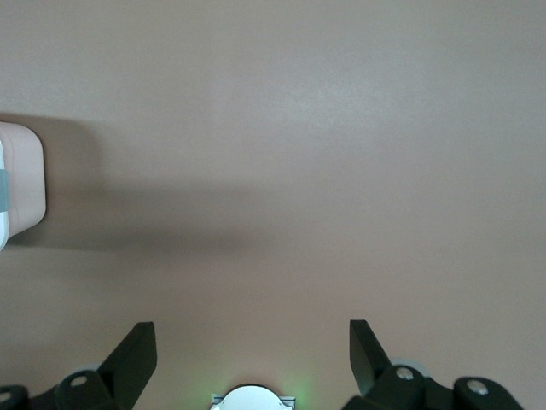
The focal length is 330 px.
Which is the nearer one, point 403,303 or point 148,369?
point 148,369

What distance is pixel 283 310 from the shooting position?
691 millimetres

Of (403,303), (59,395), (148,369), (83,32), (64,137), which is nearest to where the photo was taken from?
(59,395)

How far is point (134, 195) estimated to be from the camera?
2.106ft

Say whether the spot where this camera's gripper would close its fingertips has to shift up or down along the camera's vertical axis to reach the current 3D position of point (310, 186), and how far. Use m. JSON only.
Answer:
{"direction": "up", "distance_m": 0.098}

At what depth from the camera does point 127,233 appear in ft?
2.159

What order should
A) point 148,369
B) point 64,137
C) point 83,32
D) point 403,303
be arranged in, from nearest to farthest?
point 148,369
point 83,32
point 64,137
point 403,303

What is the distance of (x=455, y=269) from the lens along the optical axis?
672mm

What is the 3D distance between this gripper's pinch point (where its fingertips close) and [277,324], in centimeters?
56.6

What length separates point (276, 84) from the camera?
0.600 metres

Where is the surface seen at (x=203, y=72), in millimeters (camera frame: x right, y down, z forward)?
(-130, -243, 596)

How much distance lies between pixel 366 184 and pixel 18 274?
2.400 feet

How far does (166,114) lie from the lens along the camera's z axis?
2.005ft

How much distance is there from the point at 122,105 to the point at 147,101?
0.155ft

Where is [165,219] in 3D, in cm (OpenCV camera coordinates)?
(-21.7, 2.7, 65.2)

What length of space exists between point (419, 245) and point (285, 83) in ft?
1.348

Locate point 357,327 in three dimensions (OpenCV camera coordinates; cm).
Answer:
(3.9, 5.8, 15.7)

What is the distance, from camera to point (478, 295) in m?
0.683

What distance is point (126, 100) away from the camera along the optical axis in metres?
0.606

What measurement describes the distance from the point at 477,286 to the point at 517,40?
0.471m

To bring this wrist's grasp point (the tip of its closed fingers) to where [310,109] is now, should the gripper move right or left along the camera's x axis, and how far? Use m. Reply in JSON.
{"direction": "right", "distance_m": 0.076}

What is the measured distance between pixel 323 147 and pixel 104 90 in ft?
1.372

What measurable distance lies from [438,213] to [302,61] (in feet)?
1.285

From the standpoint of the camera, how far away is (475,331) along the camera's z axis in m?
0.700

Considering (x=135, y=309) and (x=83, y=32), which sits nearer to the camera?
(x=83, y=32)

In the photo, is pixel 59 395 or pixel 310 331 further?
pixel 310 331

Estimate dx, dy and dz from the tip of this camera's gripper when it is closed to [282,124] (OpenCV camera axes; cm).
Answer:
(2.5, -21.2, 45.0)
